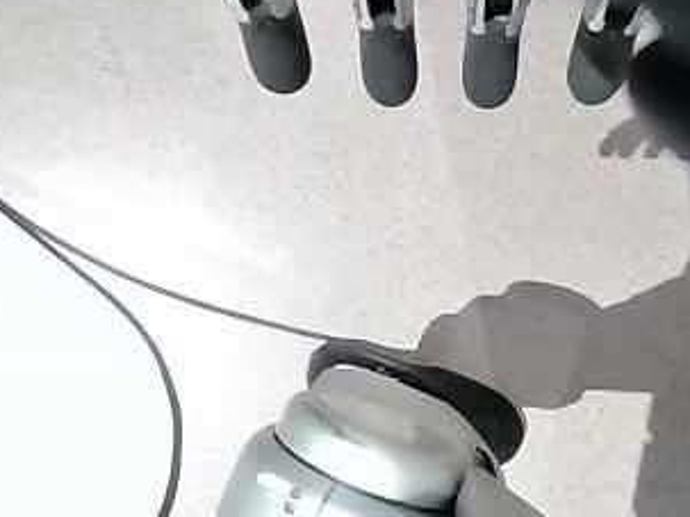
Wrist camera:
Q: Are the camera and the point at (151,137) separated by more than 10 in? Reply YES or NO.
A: YES
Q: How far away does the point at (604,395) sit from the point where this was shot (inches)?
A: approx. 24.3 in
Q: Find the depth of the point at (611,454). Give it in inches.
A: approx. 24.2 in
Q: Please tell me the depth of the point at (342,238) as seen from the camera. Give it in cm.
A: approx. 63.0 cm
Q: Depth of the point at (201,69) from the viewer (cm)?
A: approx. 64.1 cm
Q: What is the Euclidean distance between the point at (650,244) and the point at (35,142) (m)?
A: approx. 0.557 m
